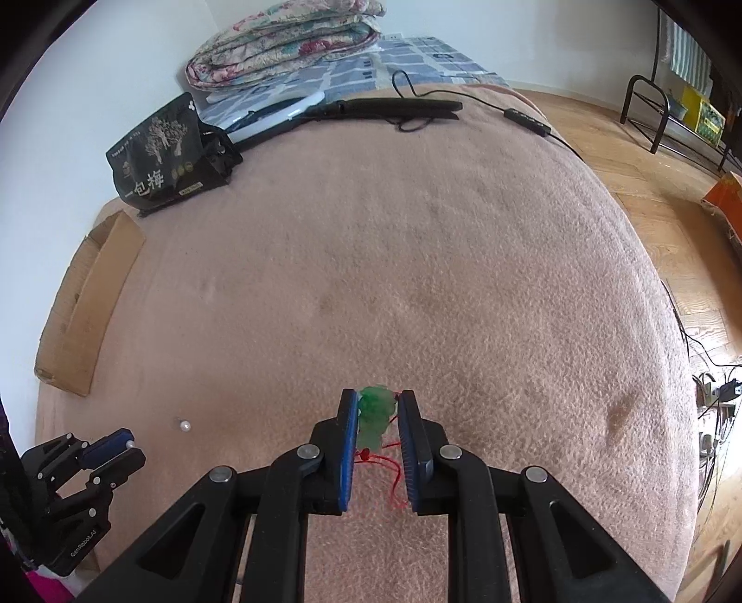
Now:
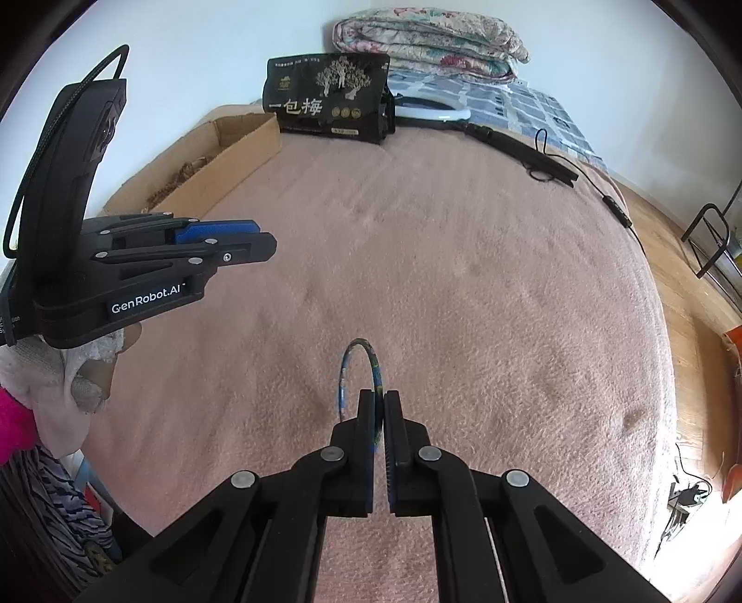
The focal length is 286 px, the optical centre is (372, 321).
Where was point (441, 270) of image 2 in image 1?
[283, 326]
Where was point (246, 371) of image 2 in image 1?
[160, 497]
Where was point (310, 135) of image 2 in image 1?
[167, 207]
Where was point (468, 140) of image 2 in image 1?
[321, 126]
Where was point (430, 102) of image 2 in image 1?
[284, 103]
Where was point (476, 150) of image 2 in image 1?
[330, 133]
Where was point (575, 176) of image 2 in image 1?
[459, 105]
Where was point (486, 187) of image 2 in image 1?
[339, 175]
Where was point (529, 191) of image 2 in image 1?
[398, 151]
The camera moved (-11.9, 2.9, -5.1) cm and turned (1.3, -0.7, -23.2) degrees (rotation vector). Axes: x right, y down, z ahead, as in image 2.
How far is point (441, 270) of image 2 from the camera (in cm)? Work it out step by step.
Match in image 1: (283, 326)
Lens distortion: small
With the camera's turn undone = (283, 326) rotated by (-1.3, 0.7, 23.2) degrees = (291, 298)
Disparity in x = 291 - 441 = -150 px
Pixels from centre = 291 - 372 = -81 px
Depth = (focal length * move right - pixels from centre * move ahead) / disparity = (286 * (-11.9) - (-81) * (-5.1)) / (-150) = (-3403.4 - 413.1) / (-150) = -3816.5 / (-150) = 25.4 cm
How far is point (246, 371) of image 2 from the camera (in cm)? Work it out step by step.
Match in image 1: (160, 497)
Lens distortion: too large to triangulate
Depth by eye ~ 20.2 cm
